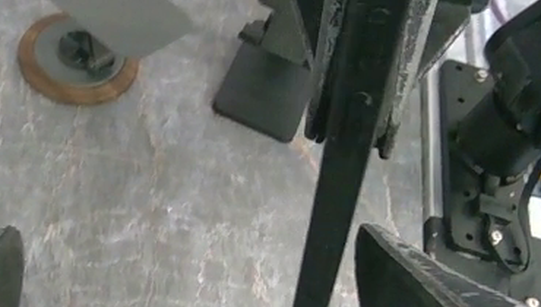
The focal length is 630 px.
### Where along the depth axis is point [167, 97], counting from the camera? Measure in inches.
19.6 in

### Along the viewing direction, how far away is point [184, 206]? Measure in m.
0.449 m

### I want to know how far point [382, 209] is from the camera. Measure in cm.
50.2 cm

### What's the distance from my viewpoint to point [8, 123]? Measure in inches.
17.4 in

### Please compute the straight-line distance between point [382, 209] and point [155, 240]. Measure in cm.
18.1 cm

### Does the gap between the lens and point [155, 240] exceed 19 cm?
yep

